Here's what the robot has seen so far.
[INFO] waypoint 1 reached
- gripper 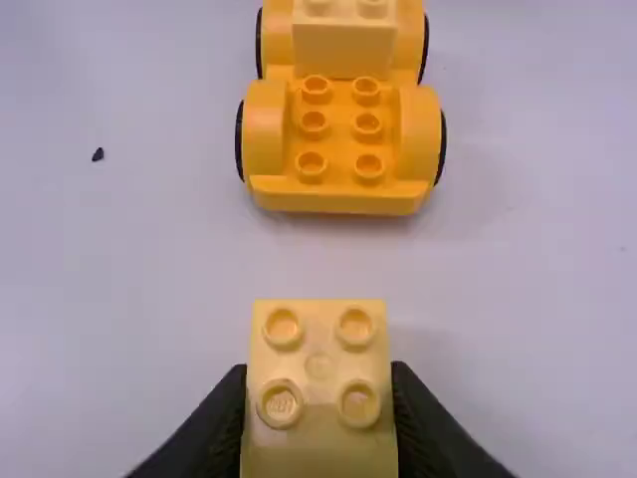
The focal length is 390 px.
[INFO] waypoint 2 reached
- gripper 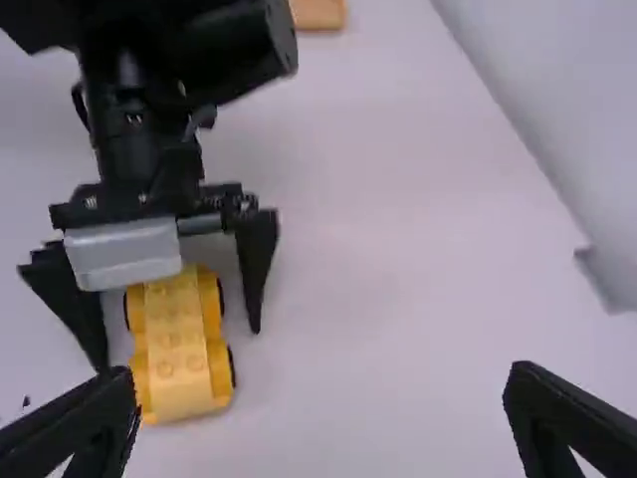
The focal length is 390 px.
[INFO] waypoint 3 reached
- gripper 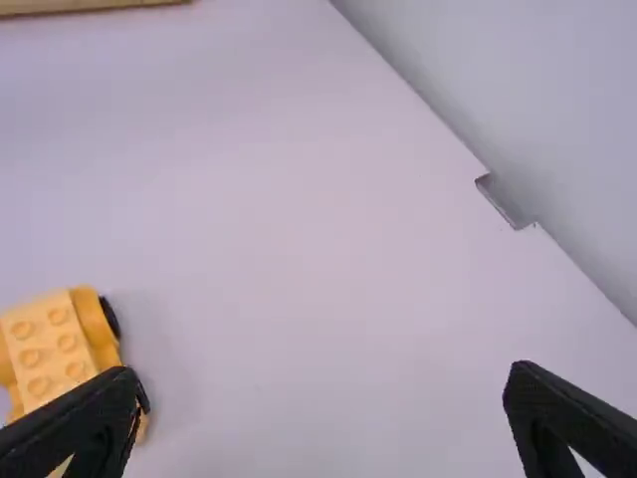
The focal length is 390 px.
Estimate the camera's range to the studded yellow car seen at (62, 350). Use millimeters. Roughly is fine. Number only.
196

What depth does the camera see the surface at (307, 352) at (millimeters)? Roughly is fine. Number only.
264

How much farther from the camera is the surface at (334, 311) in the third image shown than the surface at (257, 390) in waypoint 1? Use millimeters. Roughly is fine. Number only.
198

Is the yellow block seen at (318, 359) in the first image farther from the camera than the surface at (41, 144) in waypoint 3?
no

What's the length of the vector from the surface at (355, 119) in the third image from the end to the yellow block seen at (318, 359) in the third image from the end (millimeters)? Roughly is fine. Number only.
72

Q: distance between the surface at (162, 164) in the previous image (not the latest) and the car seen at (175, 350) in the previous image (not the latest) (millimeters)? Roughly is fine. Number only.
106

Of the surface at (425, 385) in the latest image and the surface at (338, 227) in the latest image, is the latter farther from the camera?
yes

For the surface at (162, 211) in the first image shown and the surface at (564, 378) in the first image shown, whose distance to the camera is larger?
surface at (162, 211) in the first image shown

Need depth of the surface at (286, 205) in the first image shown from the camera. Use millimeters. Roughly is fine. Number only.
117

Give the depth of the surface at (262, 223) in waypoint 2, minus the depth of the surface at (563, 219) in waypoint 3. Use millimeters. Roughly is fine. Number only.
-146

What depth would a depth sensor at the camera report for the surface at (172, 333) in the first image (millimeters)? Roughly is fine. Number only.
111

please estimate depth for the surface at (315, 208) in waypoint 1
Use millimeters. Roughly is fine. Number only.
118

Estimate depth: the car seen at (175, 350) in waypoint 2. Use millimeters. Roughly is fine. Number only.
225

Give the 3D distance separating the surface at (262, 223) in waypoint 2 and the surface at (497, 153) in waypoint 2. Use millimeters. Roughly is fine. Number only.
315

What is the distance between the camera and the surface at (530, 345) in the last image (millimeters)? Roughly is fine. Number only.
306

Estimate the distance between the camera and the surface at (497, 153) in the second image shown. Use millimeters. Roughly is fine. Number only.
430

